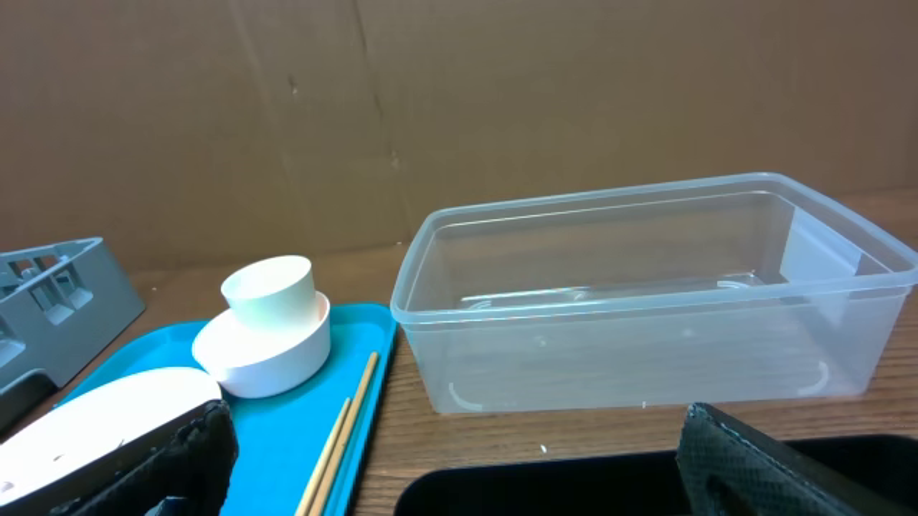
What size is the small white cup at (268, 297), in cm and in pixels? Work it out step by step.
Physical span ~ 6.7 cm
Opposite edges: (230, 305), (313, 288)
Span in the image = sqrt((313 - 230)**2 + (305 - 288)**2) = 85 px
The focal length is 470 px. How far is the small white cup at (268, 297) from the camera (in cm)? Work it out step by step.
Depth = focal length * physical span / span in the image = 470 * 6.7 / 85 = 37.0 cm
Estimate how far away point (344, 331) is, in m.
0.46
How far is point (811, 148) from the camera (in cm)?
53.4
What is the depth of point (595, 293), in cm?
45.1
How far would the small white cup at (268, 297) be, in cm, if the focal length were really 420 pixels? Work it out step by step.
Depth = focal length * physical span / span in the image = 420 * 6.7 / 85 = 33.1 cm
